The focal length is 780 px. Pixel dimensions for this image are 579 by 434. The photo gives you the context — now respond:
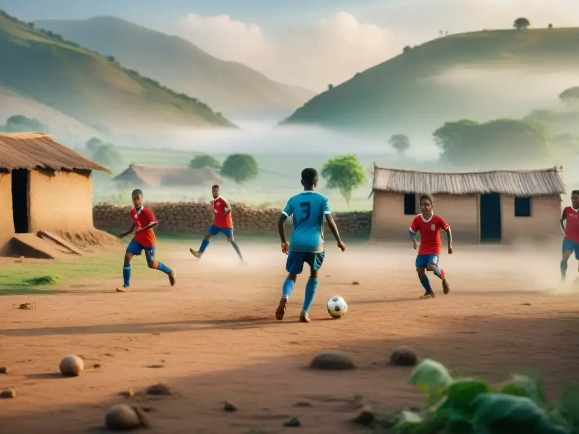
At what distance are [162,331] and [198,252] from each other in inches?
424

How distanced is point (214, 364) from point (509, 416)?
439 centimetres

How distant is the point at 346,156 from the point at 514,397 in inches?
2836

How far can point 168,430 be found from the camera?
16.7 ft

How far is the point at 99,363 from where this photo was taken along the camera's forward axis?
24.2 ft

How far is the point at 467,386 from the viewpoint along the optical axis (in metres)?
3.66

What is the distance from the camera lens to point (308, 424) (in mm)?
5238

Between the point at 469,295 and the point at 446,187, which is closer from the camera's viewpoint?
the point at 469,295

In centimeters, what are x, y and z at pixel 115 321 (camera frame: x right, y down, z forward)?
(-229, 138, 1026)

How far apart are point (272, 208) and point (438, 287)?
20977 millimetres

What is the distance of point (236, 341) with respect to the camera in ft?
28.3

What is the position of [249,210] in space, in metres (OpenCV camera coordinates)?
(-1.79, -0.29, 34.94)

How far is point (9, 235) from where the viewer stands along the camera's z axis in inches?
882

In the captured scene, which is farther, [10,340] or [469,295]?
[469,295]

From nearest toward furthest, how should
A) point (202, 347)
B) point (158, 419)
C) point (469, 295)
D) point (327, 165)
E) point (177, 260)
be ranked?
point (158, 419) < point (202, 347) < point (469, 295) < point (177, 260) < point (327, 165)

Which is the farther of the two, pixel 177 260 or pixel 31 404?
pixel 177 260

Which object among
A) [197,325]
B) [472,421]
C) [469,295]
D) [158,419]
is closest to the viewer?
[472,421]

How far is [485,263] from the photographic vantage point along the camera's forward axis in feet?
70.9

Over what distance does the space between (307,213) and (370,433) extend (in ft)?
17.3

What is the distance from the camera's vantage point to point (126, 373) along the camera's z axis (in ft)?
22.8

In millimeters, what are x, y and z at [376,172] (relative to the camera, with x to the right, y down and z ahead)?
(3595, -1838, 32219)

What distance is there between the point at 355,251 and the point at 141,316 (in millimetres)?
16673

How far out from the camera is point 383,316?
421 inches
